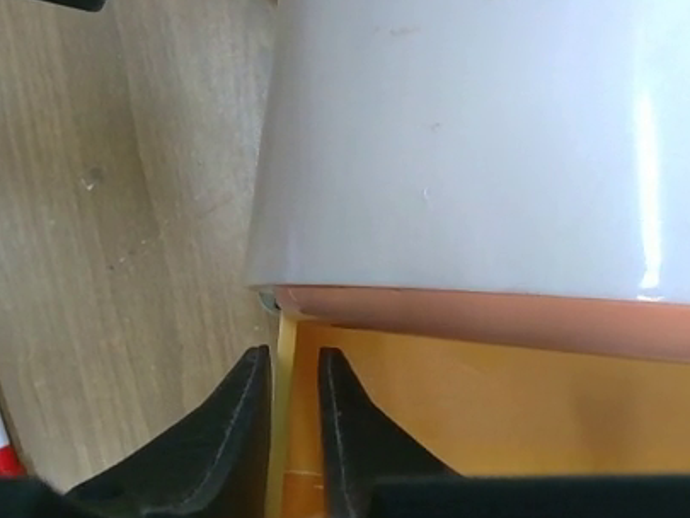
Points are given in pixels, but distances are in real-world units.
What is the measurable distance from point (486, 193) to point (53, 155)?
265mm

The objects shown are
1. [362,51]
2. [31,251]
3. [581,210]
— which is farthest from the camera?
[31,251]

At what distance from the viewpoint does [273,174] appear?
0.124 meters

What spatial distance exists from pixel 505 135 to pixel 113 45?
0.267m

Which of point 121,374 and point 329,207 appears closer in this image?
point 329,207

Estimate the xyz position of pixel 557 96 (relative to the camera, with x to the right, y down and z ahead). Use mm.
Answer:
(28, -21, 88)

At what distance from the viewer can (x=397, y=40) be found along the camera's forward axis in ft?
0.332

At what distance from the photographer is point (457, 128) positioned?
94mm

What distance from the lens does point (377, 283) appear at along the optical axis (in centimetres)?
10.0

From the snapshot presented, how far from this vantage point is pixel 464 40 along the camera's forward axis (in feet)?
0.311

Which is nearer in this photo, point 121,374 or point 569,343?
point 569,343

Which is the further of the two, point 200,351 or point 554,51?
point 200,351

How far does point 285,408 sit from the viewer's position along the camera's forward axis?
5.25 inches

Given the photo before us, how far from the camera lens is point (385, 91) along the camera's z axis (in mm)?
102

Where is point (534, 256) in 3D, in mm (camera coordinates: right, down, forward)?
(24, 0, 87)

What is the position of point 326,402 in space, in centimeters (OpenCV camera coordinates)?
(-0.3, 2.3, 10.8)

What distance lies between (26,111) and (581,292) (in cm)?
28.9

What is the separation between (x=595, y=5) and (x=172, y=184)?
250mm

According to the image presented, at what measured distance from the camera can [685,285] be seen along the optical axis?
3.19 inches

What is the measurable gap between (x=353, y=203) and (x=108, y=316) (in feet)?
0.757

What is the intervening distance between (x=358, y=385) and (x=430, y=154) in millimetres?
44

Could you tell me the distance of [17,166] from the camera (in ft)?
0.988

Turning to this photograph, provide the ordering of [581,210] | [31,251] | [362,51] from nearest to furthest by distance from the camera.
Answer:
[581,210] < [362,51] < [31,251]
